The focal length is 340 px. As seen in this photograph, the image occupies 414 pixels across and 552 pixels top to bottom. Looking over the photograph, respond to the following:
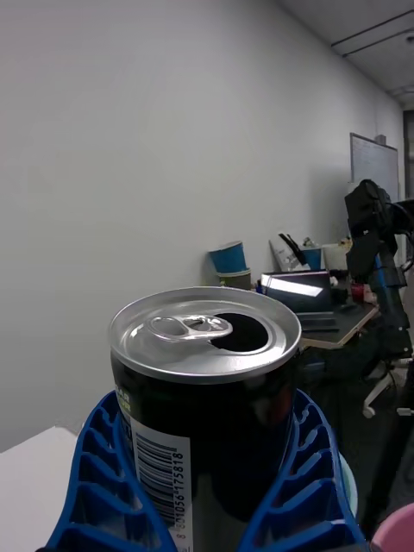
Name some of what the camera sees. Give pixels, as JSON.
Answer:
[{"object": "can", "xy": [208, 380]}]

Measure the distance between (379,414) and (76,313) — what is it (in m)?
1.801

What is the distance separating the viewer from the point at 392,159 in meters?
3.868

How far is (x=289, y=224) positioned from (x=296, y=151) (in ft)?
1.998

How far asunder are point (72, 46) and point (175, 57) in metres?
0.589

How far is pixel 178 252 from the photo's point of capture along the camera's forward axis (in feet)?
5.864

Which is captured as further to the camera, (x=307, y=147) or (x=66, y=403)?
(x=307, y=147)

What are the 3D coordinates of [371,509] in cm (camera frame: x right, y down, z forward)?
(43.9, 60.4, 87.5)

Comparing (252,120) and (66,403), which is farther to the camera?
(252,120)

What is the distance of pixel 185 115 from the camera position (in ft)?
5.874

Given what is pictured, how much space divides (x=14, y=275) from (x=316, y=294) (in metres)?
1.364

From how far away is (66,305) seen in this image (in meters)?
1.333

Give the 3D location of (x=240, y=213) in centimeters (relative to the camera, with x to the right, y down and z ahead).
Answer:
(23.7, -42.0, 218.8)

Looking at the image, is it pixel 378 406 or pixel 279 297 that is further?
pixel 378 406

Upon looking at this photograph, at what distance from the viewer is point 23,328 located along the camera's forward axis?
1211 millimetres

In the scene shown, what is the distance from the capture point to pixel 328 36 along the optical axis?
3138 mm

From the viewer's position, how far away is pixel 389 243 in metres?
0.492

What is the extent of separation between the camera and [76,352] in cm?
136.9
